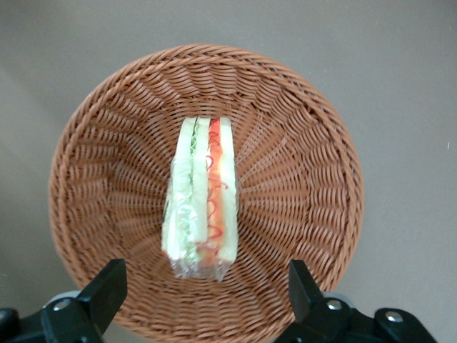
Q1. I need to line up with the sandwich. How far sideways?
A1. Left 0.010 m

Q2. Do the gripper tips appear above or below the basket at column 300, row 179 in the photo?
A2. Below

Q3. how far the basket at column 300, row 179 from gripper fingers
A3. About 0.169 m

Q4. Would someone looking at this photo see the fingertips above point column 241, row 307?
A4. Yes

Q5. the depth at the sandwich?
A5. About 0.215 m

